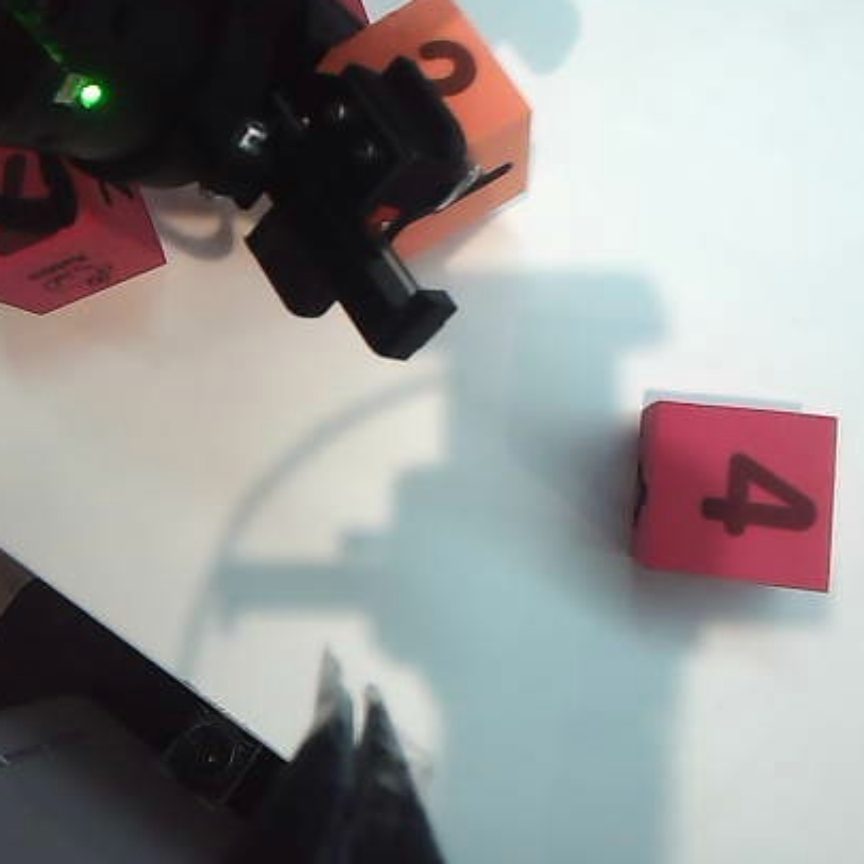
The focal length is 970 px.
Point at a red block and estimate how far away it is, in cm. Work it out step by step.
Position in the image: (739, 481)
Endpoints: (641, 487), (832, 503)
Size in the image = sqrt((832 - 641)^2 + (503 - 487)^2) = 192 px
Actual size: about 5.3 cm
Depth = focal length * actual size / size in the image = 970 * 5.3 / 192 = 26.8 cm
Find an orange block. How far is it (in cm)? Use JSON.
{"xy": [429, 30], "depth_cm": 28.5}
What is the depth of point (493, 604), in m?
0.329
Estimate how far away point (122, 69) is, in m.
0.177
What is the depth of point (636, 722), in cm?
31.9
